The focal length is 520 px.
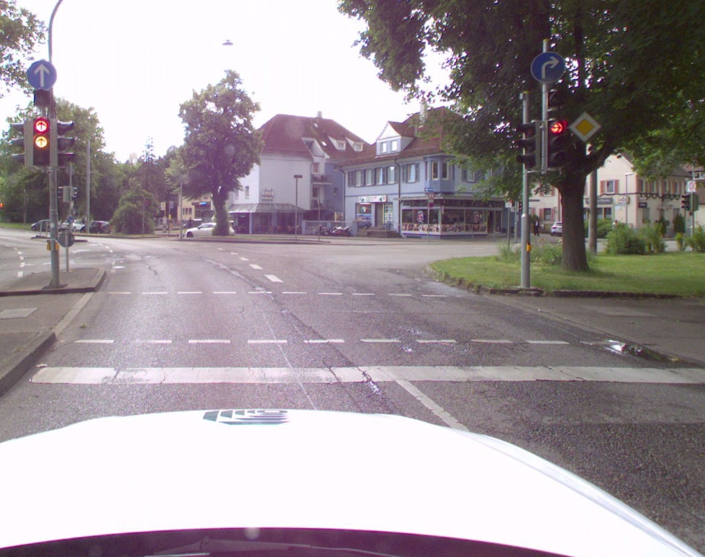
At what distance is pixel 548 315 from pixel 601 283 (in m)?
5.23

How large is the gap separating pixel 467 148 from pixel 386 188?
35.4m

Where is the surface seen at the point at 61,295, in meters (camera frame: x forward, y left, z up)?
(9.17, 5.61, -0.38)

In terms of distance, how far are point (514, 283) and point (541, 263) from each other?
859 centimetres

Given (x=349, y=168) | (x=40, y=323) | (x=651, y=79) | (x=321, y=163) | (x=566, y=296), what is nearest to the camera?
(x=40, y=323)

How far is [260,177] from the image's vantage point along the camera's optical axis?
5482 centimetres

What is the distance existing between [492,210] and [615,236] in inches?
834

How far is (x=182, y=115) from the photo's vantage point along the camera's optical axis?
33.2 metres

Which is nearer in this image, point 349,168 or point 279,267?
point 279,267

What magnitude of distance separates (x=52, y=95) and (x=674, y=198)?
202 feet

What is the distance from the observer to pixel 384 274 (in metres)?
15.1

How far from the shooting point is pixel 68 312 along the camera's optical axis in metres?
7.44

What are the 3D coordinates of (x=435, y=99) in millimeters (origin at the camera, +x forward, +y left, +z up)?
(17118, -2528, 5703)

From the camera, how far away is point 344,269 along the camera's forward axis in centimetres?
1602

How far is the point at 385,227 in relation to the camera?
50780mm

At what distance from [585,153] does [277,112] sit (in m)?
50.7

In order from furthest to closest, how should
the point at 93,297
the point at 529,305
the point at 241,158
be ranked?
1. the point at 241,158
2. the point at 529,305
3. the point at 93,297

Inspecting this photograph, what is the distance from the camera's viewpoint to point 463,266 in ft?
56.7

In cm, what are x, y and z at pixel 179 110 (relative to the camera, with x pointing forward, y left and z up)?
(3287, 1187, 1127)

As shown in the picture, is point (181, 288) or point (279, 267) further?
point (279, 267)

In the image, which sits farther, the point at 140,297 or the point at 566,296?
the point at 566,296

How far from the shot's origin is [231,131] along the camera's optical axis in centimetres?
3532

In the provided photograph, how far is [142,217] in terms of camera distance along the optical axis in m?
40.8
